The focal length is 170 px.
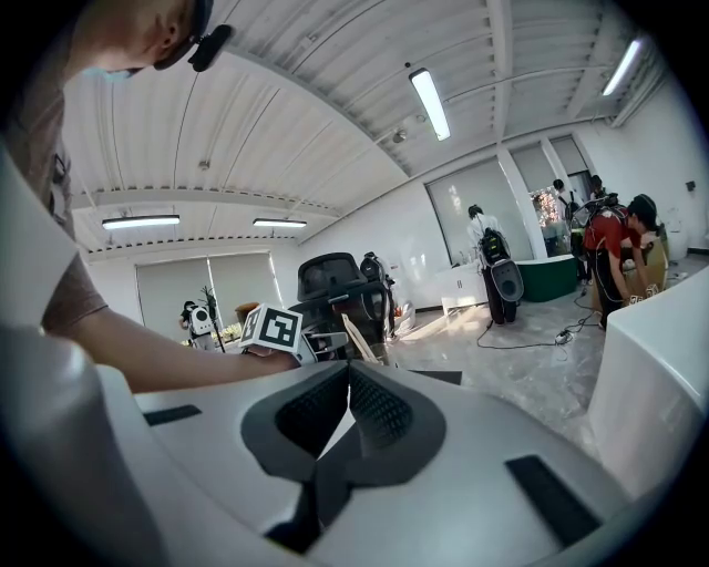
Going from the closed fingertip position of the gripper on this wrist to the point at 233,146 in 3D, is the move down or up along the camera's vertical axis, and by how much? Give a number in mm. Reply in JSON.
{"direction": "up", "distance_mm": 1600}

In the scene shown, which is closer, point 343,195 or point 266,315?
point 266,315

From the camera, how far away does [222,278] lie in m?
3.439

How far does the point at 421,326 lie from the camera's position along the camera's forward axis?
8.738 feet

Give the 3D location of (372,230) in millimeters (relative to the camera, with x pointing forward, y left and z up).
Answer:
(3738, -418, 1158)

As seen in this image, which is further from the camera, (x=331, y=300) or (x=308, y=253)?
(x=308, y=253)

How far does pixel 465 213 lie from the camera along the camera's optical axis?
2696 mm

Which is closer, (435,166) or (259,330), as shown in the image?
(259,330)

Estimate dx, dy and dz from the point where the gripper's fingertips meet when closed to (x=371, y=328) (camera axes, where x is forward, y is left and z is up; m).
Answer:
(0.737, -0.095, -0.191)

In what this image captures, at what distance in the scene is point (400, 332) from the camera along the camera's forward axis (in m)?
2.610

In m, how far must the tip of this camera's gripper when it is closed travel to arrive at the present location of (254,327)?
0.178

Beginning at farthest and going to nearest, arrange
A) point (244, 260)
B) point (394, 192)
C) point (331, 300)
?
1. point (244, 260)
2. point (394, 192)
3. point (331, 300)

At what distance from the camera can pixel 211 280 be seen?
3.264 metres

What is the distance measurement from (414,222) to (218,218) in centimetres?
393.1

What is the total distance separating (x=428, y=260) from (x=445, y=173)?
1796 mm

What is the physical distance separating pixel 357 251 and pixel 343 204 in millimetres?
1206

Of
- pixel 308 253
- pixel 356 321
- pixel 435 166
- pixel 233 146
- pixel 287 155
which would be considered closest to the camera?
pixel 356 321

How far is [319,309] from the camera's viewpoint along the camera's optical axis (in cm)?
72.0

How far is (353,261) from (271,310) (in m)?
0.631

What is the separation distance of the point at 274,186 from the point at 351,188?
5.050 feet

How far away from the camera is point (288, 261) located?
4.352 m

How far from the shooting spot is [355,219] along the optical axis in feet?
12.969

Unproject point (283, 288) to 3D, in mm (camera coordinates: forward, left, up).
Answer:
(4155, 1859, -189)

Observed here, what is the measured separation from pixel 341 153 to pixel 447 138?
1779 millimetres

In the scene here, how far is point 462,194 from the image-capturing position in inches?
105.04

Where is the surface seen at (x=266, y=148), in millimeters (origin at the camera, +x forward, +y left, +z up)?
(1600, 1084, 1630)

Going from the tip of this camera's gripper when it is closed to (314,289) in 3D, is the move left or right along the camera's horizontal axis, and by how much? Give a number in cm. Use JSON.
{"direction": "left", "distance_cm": 17.8}
